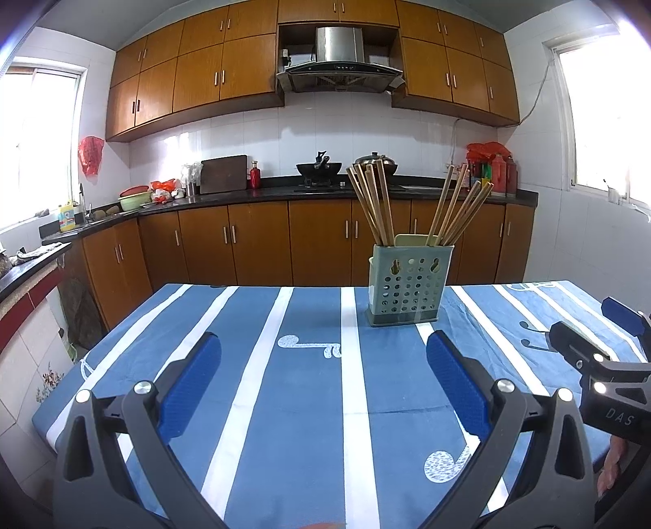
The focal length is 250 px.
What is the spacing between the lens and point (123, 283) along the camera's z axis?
1289mm

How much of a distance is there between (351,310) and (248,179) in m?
1.773

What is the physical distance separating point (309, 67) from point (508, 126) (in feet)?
6.014

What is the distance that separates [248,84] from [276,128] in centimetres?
50.0

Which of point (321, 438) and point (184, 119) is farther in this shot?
point (184, 119)

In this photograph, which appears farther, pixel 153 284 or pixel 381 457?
pixel 153 284

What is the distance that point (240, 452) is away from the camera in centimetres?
19.3

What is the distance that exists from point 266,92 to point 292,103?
16.02 inches

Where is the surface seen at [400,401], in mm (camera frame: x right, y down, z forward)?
(92, 164, 261)

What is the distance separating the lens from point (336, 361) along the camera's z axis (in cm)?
33.7

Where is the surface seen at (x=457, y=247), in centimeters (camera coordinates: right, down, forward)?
(93.7, -12.9, 157.9)

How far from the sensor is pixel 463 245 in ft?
5.166

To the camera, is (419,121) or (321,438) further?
(419,121)

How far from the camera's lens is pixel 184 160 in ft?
6.096

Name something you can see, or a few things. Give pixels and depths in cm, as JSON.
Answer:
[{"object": "wok", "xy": [317, 170], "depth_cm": 156.5}, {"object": "kitchen counter", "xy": [285, 191], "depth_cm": 159.4}, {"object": "cutting board", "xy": [223, 174], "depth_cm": 185.9}, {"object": "pale green perforated utensil holder", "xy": [405, 287], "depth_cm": 39.2}, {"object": "blue striped tablecloth", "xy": [309, 390], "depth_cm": 28.5}]

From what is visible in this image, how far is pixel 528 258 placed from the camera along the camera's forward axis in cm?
160.6

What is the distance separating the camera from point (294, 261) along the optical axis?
1592mm

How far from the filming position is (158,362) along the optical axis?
1.006ft
